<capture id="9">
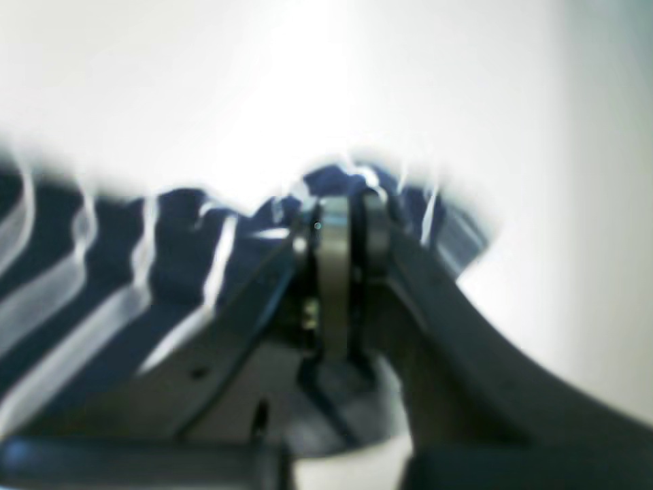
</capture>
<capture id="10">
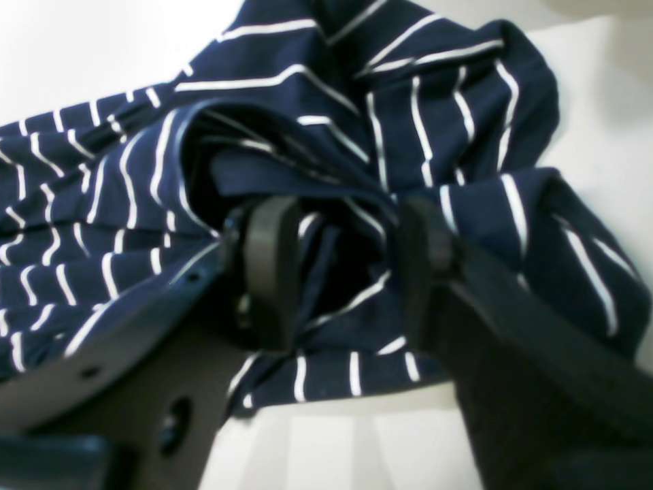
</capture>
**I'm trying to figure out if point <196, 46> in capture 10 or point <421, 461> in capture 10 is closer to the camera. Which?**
The closer one is point <421, 461> in capture 10.

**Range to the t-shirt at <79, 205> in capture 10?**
Roughly 23.8 centimetres.

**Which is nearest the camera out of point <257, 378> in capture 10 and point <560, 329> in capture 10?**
The nearer one is point <560, 329> in capture 10.

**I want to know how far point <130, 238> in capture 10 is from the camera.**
It's 22.6 centimetres away.

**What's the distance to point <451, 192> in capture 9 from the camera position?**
About 25.1 centimetres.

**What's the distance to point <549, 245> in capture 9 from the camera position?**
24.6 centimetres.

